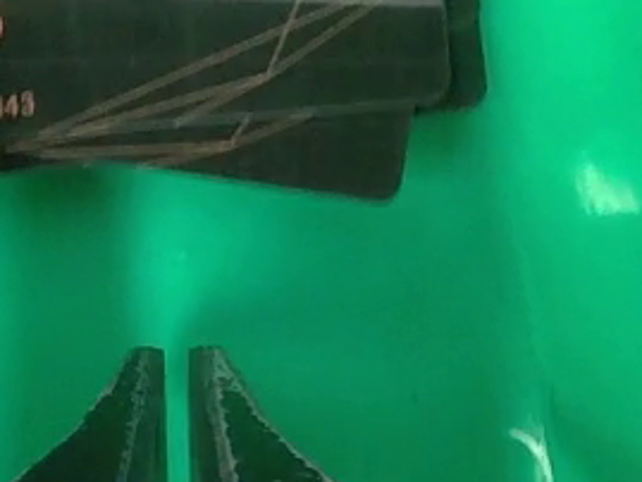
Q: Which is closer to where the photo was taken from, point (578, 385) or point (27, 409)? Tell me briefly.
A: Of point (578, 385) and point (27, 409), the shallower in depth is point (578, 385).
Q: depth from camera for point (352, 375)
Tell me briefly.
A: The distance between the lens and point (352, 375) is 16.0 centimetres.
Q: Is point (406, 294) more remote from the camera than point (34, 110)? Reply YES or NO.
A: YES
